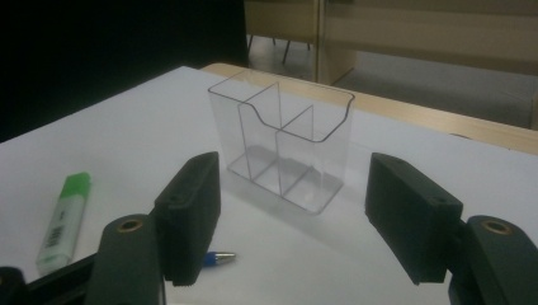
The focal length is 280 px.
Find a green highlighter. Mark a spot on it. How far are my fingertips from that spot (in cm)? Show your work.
Where the fingertips would meet: at (290, 173), depth ≈ 11.2 cm
Green highlighter: at (65, 220), depth ≈ 26.1 cm
Ahead = object depth - fingertip depth = 26.1 - 11.2 = 14.9 cm
Right of the fingertips ≈ -20.3 cm
Down from the fingertips ≈ 5.6 cm
Total distance = √(ahead² + right² + down²) = √(14.9² + (-20.3)² + 5.6²) = 25.8 cm
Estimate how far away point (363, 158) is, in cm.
32.5
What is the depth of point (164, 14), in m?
0.953
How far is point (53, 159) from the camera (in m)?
0.367
